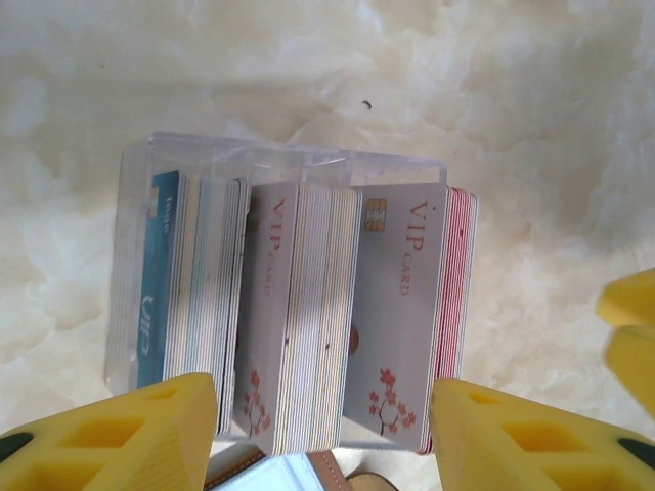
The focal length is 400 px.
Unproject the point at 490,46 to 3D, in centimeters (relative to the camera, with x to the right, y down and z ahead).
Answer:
(9.1, -10.8, 21.2)

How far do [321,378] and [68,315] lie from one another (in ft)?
0.381

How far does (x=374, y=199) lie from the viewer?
5.59 inches

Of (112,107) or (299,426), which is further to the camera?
(112,107)

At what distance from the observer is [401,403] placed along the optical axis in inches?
5.30

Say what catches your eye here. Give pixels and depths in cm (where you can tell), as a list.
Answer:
- clear plastic box [135,244]
- credit cards [399,307]: 13.5 cm

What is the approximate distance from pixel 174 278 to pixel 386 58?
5.88 inches

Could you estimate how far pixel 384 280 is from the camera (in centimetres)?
13.8

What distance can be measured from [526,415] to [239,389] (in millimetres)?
96

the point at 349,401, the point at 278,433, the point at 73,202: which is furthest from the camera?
the point at 73,202

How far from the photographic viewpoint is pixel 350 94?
0.195 metres

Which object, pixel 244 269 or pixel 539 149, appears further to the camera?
pixel 539 149

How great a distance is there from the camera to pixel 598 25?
0.750 feet

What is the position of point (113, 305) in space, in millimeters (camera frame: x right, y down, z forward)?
(-90, 25, 174)

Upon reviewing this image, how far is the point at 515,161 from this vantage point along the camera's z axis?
0.720 feet

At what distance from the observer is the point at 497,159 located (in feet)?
0.711

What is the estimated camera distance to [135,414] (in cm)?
7.1

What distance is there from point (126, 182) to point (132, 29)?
0.215 feet
